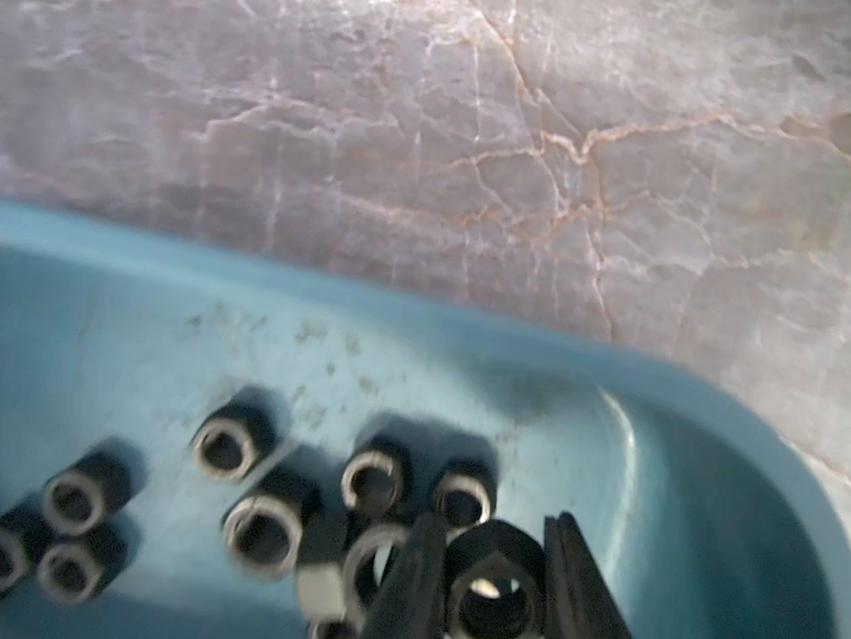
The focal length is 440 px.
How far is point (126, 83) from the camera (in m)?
0.119
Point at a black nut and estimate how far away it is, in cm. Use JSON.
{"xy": [89, 490], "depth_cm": 12.5}
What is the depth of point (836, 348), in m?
0.125
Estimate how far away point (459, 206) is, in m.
0.122
